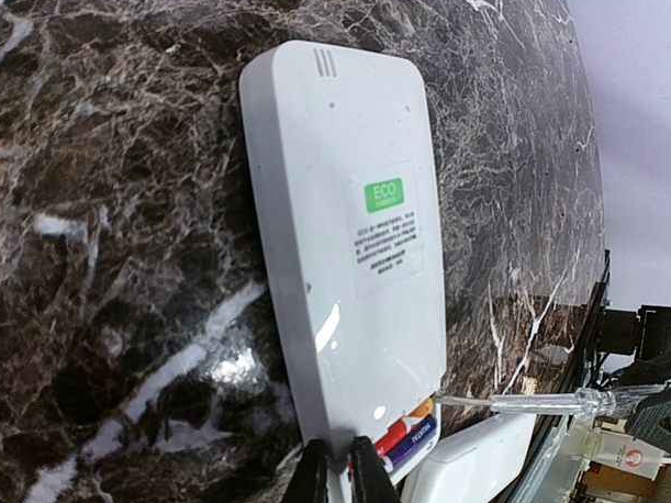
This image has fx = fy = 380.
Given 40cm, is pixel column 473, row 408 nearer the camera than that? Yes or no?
yes
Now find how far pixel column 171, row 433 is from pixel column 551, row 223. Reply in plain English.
The 3D distance between pixel column 551, row 223 and pixel column 171, row 433 comes to 28.7cm.
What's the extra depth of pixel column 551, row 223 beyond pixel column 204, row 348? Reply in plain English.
The camera's distance to pixel column 551, row 223 is greater than its distance to pixel column 204, row 348 by 18.2cm.
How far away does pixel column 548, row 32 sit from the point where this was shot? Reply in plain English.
In camera coordinates, pixel column 548, row 32 has a depth of 29.7cm.
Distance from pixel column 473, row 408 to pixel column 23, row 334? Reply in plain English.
Pixel column 23, row 334 and pixel column 473, row 408 are 19.3cm apart.
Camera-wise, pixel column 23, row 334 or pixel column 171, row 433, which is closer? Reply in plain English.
Comparing pixel column 23, row 334 with pixel column 171, row 433, the nearer to the camera is pixel column 23, row 334.
